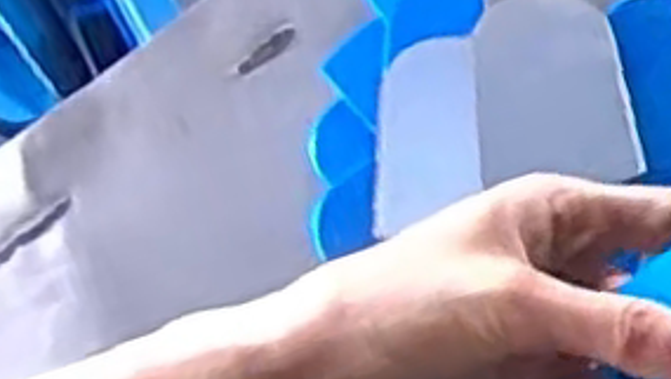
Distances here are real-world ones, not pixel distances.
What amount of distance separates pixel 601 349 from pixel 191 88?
19.8 cm

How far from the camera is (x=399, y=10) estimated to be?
1.516ft

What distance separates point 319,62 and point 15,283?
118 millimetres

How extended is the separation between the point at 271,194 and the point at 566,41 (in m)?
0.10

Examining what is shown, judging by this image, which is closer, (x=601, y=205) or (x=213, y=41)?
(x=601, y=205)

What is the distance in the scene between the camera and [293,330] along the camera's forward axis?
1.120 ft

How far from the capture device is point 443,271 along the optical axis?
33.7 centimetres

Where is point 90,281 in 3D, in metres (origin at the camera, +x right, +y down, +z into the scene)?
(-0.075, 0.029, 0.463)

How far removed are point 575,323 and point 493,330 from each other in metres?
0.02

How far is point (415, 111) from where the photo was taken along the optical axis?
442 millimetres

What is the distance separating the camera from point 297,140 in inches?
18.35

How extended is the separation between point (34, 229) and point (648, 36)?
0.661ft

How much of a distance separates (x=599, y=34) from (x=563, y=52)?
0.040 feet

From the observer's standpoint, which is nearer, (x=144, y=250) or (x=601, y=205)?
(x=601, y=205)

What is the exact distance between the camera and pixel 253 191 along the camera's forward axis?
0.46m

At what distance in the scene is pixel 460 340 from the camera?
13.08 inches

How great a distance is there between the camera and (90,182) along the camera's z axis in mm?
473

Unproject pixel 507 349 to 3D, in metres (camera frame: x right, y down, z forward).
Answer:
(0.040, 0.037, 0.334)

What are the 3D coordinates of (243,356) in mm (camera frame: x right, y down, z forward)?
(-21, 39, 344)

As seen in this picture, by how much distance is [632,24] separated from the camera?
437 millimetres
